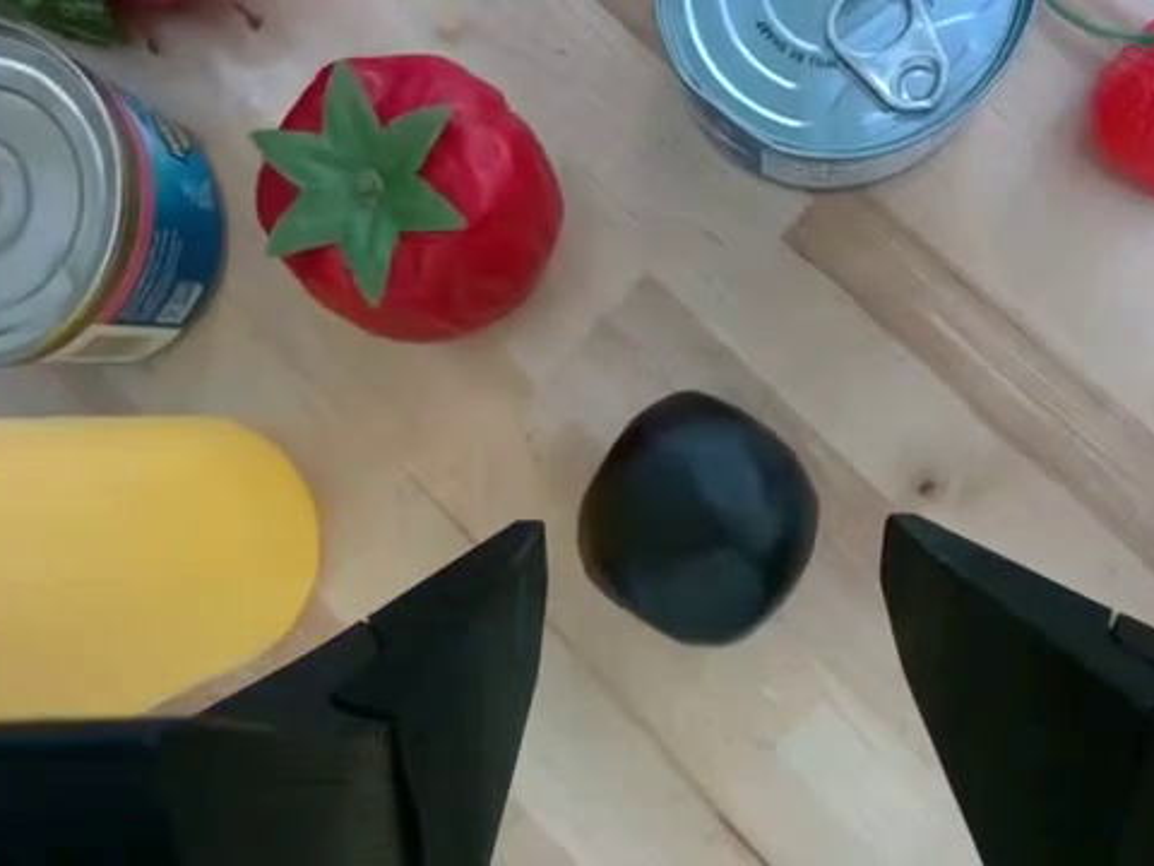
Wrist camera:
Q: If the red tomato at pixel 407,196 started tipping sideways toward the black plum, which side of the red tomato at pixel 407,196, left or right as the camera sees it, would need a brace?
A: Right
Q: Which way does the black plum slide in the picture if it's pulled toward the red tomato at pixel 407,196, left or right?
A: Left
